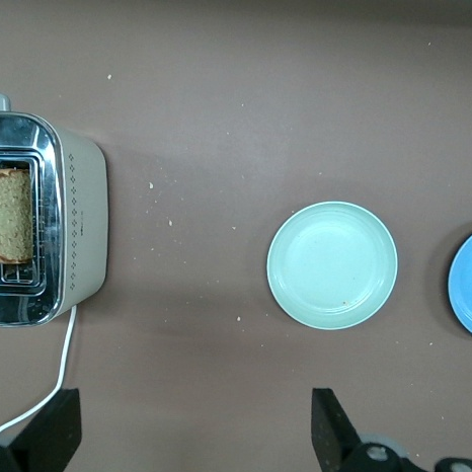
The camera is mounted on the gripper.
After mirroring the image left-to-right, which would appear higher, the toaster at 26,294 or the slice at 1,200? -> the slice
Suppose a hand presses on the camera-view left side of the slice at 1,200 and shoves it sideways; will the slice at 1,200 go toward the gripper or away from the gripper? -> toward the gripper
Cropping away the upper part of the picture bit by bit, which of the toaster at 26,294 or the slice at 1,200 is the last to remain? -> the toaster
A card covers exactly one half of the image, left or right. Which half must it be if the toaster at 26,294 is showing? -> right
